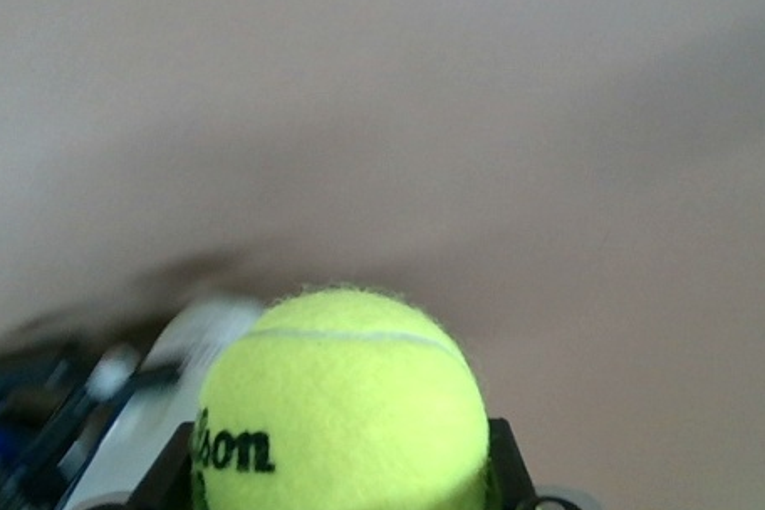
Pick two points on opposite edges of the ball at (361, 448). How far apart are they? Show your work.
True size ≈ 5.9 cm
Endpoints: (193, 448), (487, 448)
Size in pixels = 487 - 193 = 294 px
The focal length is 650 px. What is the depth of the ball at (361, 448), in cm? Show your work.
Depth = focal length × true size / size in pixels = 650 × 5.9 / 294 = 13.0 cm
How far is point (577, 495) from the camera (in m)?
0.480
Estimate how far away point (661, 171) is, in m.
0.414
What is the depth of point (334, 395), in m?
0.123
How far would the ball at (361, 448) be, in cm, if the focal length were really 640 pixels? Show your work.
Depth = focal length × true size / size in pixels = 640 × 5.9 / 294 = 12.8 cm
